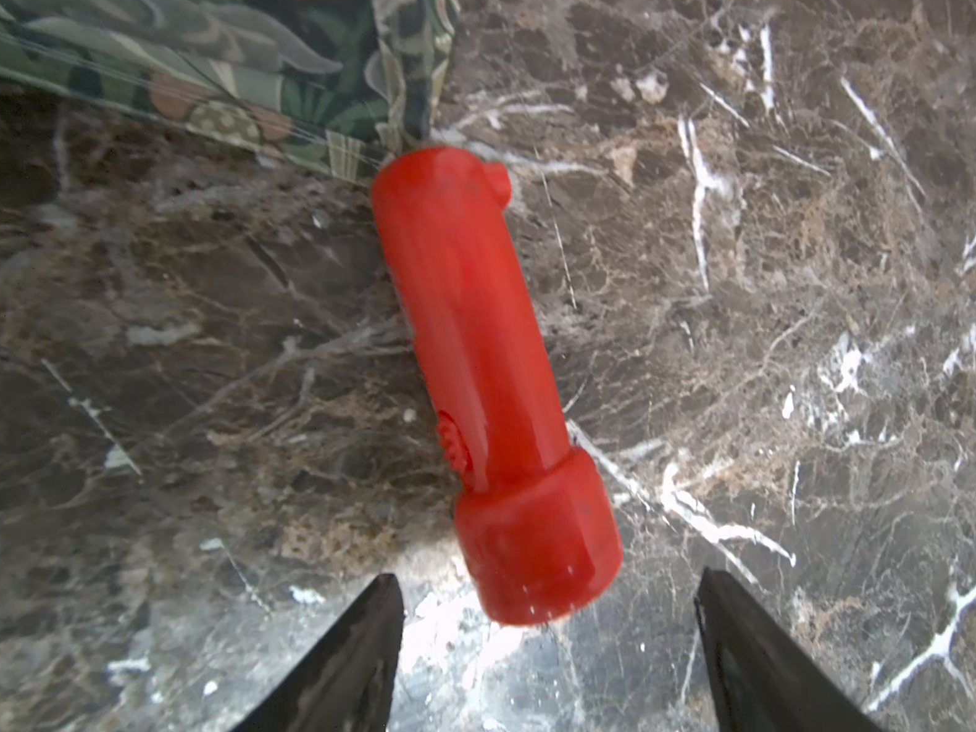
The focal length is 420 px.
TCP aim correction toward the red flashlight near 481,350 (mm; positive means right and down) ... (-18, -41)
